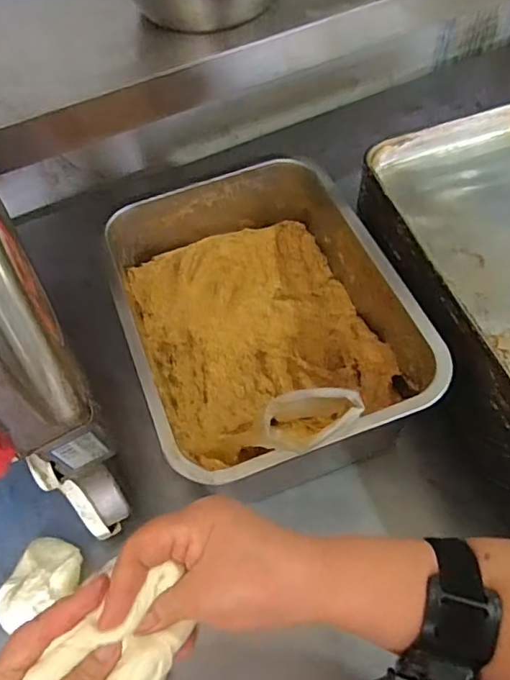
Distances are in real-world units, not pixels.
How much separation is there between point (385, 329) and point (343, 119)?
53.5 cm

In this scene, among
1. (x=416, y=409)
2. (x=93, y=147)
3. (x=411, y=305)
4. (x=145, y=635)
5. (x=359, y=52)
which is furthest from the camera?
(x=359, y=52)

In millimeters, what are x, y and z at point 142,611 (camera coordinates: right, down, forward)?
(-60, 146, 289)

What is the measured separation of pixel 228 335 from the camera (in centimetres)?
63.5

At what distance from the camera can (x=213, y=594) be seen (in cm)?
27.9

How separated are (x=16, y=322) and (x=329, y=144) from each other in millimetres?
704

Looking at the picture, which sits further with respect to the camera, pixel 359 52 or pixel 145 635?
pixel 359 52

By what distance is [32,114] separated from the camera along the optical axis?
0.496 m

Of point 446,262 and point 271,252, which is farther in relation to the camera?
point 271,252

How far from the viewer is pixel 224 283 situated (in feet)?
2.138

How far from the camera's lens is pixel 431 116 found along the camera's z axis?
36.09 inches

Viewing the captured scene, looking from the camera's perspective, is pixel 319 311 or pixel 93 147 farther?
pixel 93 147

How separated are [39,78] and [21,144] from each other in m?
0.085

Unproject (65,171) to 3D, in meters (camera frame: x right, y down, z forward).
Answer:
(-0.281, -0.247, 0.836)

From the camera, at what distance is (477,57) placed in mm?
1060

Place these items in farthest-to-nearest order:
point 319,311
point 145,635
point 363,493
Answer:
point 319,311 → point 363,493 → point 145,635

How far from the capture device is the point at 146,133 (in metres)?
0.849

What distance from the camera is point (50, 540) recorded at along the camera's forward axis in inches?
21.20

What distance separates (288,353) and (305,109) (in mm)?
514

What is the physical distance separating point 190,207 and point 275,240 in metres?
0.108

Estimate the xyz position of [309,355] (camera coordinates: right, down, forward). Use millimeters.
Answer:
(62, 19, 627)

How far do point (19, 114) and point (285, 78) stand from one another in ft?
1.731

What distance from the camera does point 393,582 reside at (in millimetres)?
275
